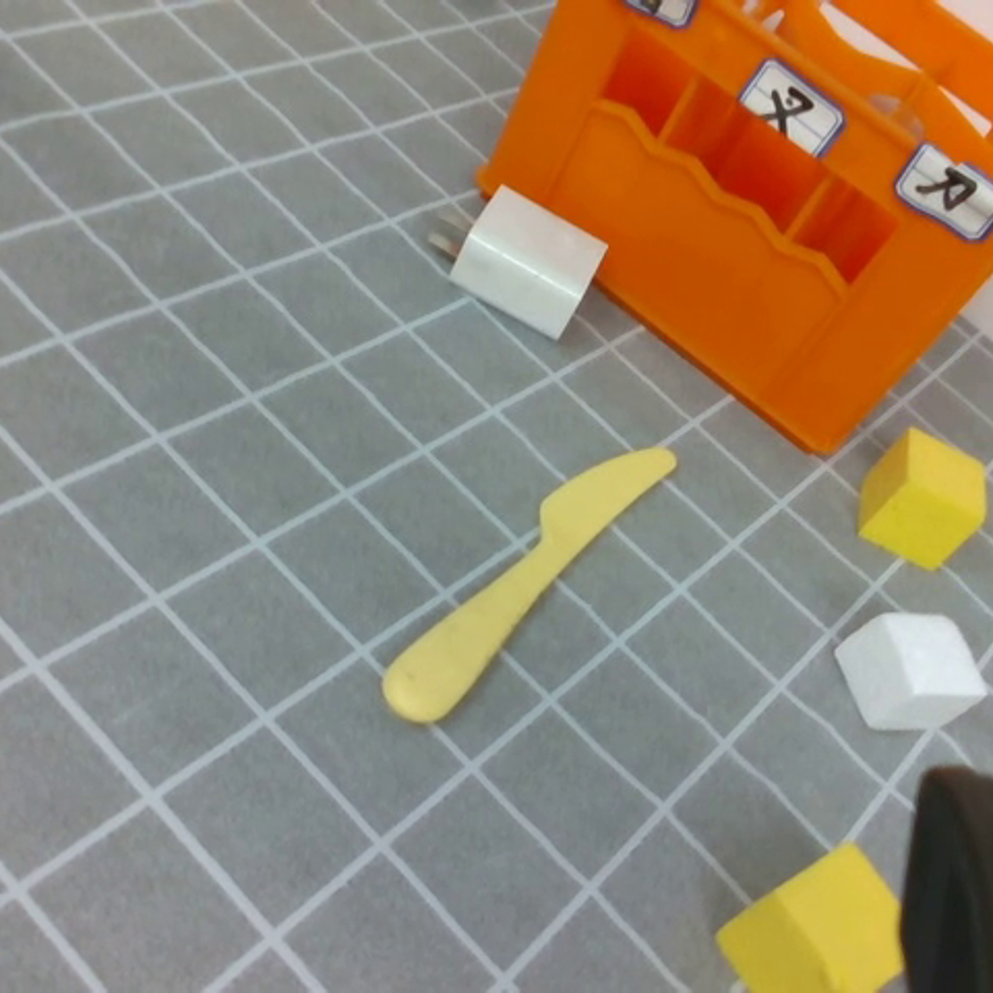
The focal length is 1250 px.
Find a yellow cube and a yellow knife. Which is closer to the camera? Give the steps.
Yellow cube: at (925, 495), depth: about 46.6 cm
Yellow knife: at (447, 660), depth: about 36.6 cm
Comparison: 36.6 < 46.6
Closer to the camera: yellow knife
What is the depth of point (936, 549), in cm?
48.4
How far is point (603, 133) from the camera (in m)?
0.483
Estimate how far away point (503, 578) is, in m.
0.398
